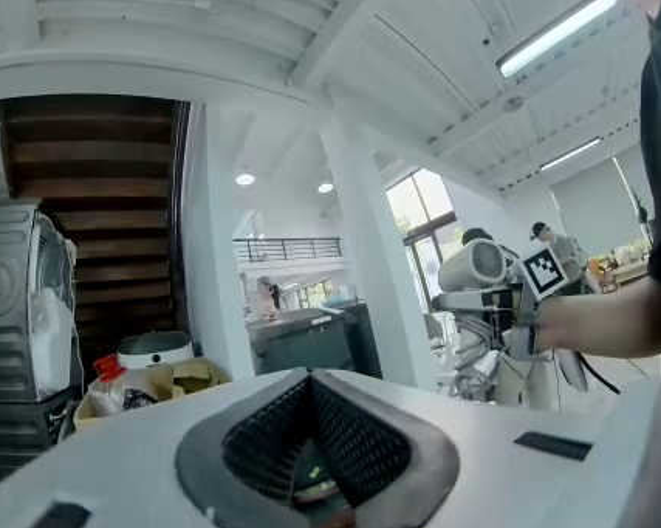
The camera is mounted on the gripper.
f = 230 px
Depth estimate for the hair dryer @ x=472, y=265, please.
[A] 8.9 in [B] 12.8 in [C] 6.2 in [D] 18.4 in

[B] 12.8 in

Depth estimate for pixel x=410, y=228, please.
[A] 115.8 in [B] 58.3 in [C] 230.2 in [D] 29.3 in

[C] 230.2 in

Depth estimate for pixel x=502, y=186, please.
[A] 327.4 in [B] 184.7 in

[B] 184.7 in

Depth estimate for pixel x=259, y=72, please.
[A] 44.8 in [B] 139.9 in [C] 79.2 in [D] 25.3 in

[A] 44.8 in

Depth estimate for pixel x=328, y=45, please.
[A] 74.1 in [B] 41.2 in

[B] 41.2 in

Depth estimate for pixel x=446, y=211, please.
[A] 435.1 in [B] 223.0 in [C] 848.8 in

[B] 223.0 in

